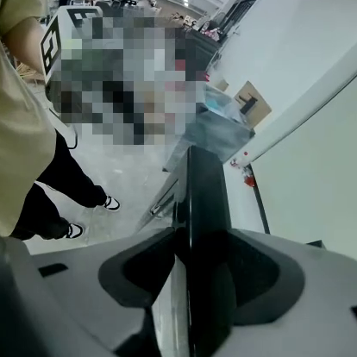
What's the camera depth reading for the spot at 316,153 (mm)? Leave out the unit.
585

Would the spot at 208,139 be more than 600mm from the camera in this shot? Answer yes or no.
yes

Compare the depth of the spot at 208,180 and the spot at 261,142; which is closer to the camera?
spot at 208,180

